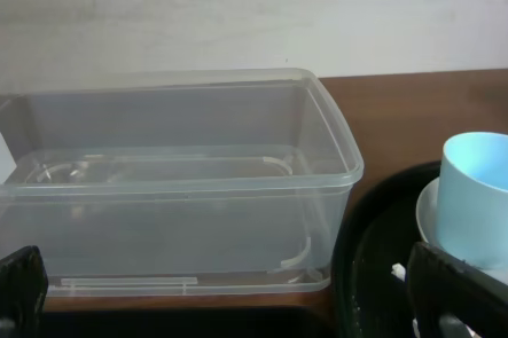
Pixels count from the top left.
The light blue cup within 14 centimetres of the fingers' ends? Return a boolean.
Answer:
false
